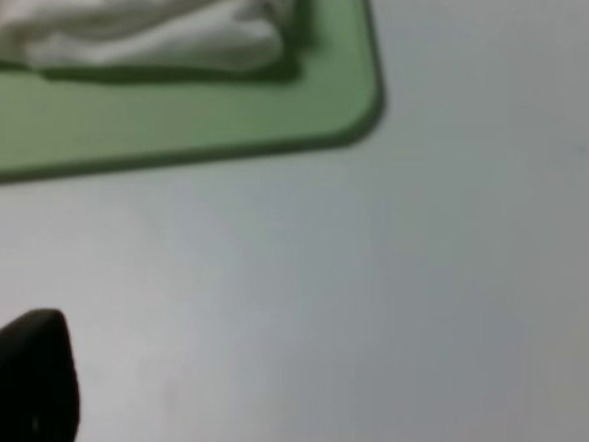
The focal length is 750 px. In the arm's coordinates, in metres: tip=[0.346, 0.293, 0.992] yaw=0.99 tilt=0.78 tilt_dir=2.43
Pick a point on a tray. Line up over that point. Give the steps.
Tray: at (177, 135)
Where the gripper would land: (294, 426)
Error right in the picture ≈ -0.070 m
Error up in the picture ≈ 0.157 m
Picture right, in the arm's axes = (cos(yaw), sin(yaw)) = (cos(0.99), sin(0.99)) = (0.549, 0.836)
Picture up, in the arm's axes = (-sin(yaw), cos(yaw)) = (-0.836, 0.549)
Move = error right · picture right + error up · picture up = -0.070 · (0.549, 0.836) + 0.157 · (-0.836, 0.549) = (-0.170, 0.028) m
New position = tip + move = (0.346, 0.293) + (-0.170, 0.028) = (0.176, 0.321) m
Distance to move = √((-0.170)² + 0.028²) = 0.172 m
Lined up already (within 0.02 m)? 0.172 ≥ 0.02, so no
